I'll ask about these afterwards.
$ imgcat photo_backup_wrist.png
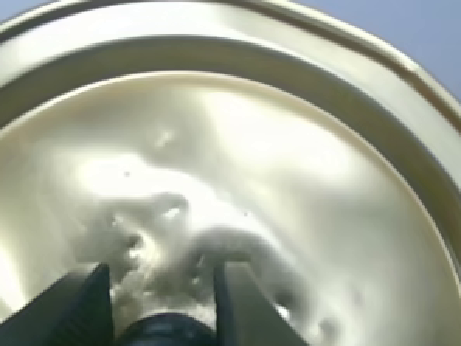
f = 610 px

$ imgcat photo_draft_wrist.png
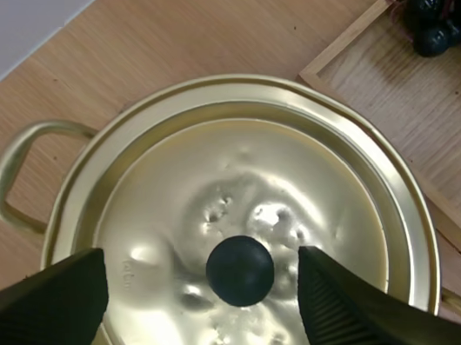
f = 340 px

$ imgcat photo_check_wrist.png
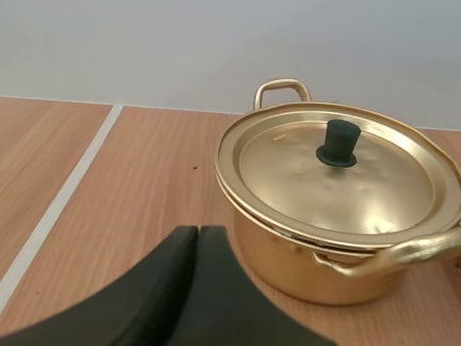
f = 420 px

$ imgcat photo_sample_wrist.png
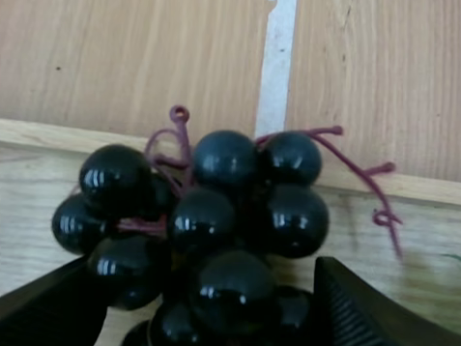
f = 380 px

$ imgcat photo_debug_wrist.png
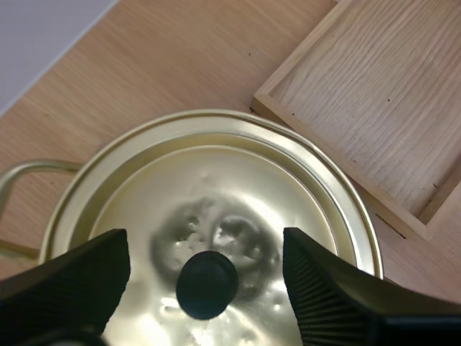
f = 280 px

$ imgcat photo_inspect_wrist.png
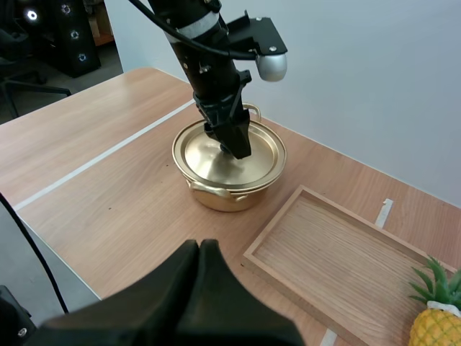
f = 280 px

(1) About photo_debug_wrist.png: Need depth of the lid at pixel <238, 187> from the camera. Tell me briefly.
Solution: Around 146 millimetres.
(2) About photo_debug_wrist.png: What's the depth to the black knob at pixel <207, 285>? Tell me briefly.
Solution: Maybe 112 millimetres.
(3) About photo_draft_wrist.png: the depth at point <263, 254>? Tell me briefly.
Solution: Around 121 millimetres.
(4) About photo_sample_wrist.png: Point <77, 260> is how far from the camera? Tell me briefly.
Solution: About 110 millimetres.
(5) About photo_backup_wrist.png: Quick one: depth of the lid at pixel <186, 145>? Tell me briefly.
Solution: Close to 141 millimetres.
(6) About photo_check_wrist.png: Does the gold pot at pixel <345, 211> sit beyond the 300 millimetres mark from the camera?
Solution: no
